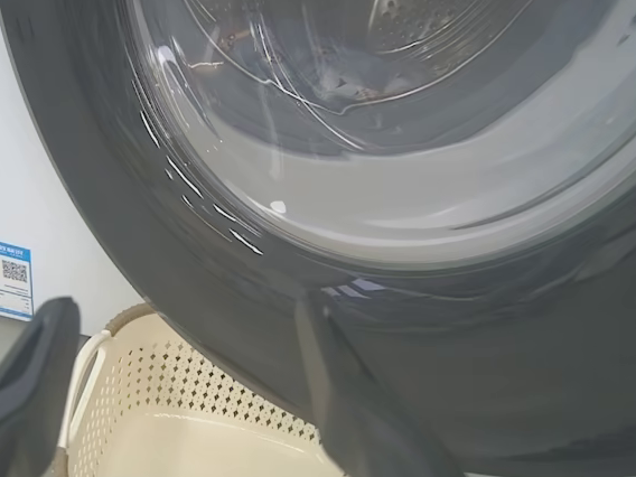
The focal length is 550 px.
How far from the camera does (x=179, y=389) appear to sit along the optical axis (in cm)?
52.6

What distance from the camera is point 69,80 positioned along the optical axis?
0.333 metres

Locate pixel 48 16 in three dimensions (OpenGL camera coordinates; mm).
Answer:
(-165, 139, -310)

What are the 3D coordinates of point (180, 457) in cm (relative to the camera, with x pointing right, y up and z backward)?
(-12.3, -20.1, -49.7)

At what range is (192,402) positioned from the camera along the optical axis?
535 mm

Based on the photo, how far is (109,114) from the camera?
350mm

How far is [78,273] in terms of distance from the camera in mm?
484

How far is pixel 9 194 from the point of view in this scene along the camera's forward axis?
16.69 inches

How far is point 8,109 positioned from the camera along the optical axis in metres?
0.372

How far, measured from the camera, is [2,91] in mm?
362

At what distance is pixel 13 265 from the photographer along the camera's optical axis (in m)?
0.478
